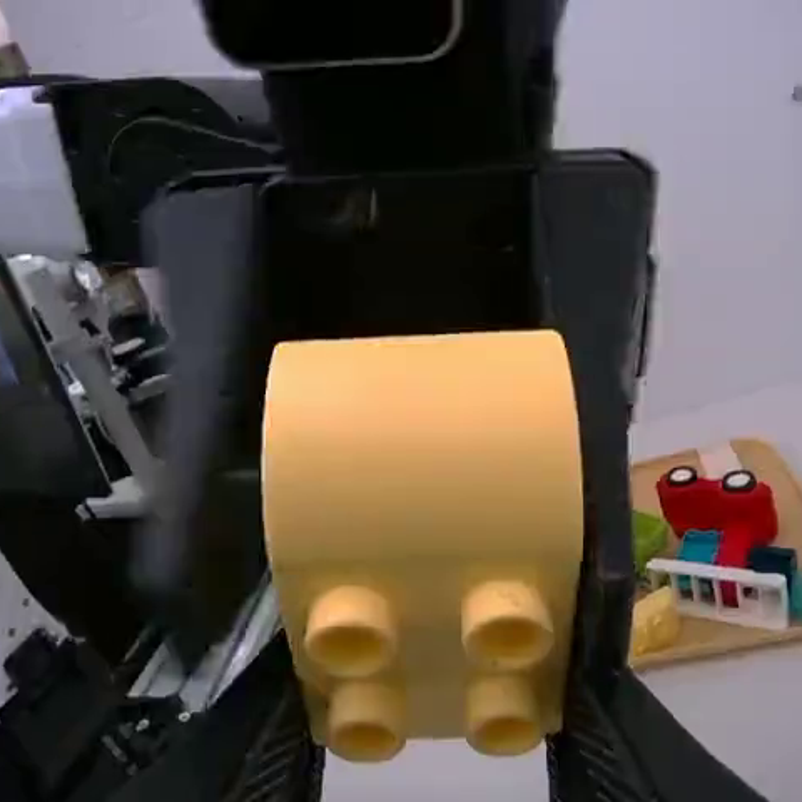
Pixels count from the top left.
Tell me the up/down offset of the yellow plastic block at pixel (423, 455) relative to the end effector's line of sight in the wrist image. Answer in centimetres. Reply in plain English. -> I'd say 4.1 centimeters up.
